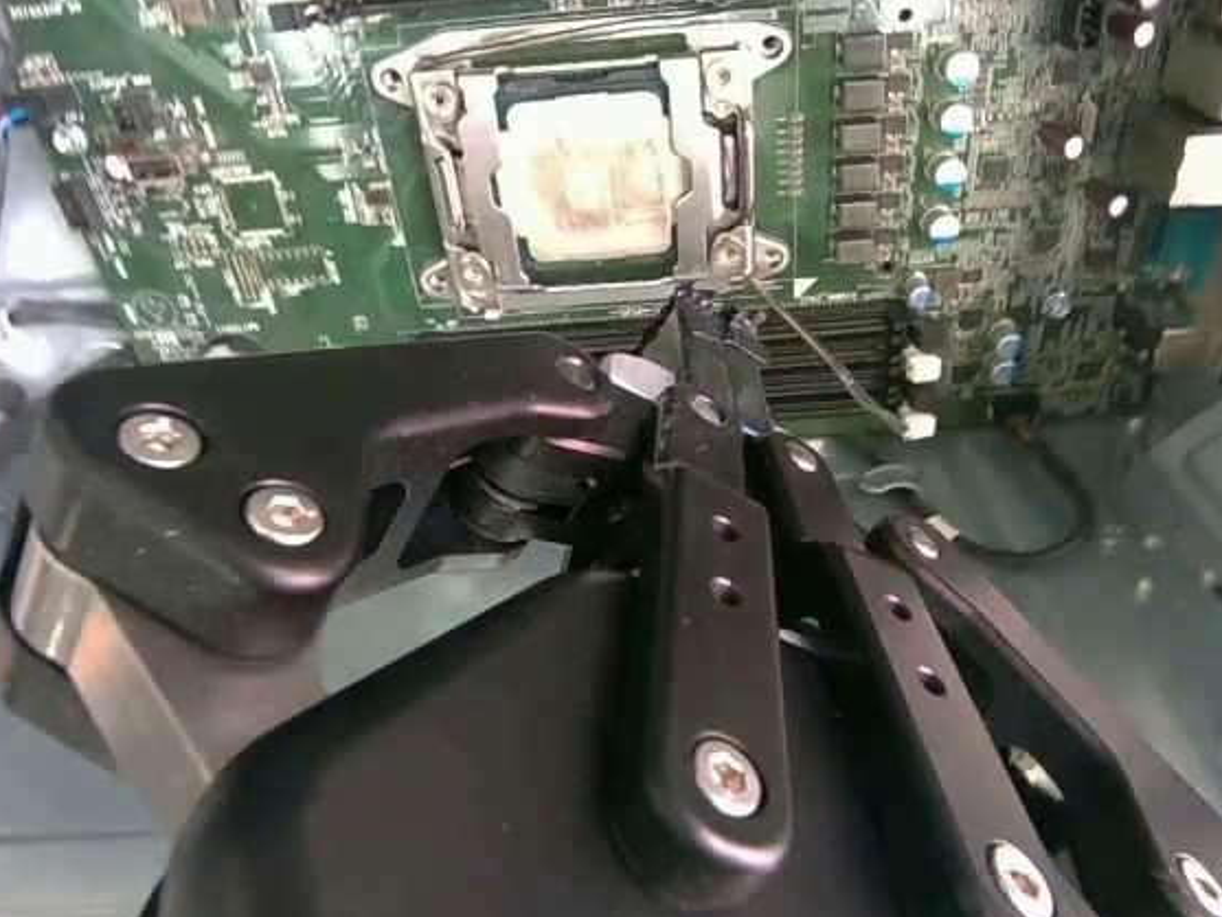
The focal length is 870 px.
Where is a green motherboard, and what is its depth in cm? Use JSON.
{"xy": [347, 110], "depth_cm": 22.0}
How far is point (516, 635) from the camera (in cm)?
7.5
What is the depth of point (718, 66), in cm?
20.7
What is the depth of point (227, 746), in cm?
6.2
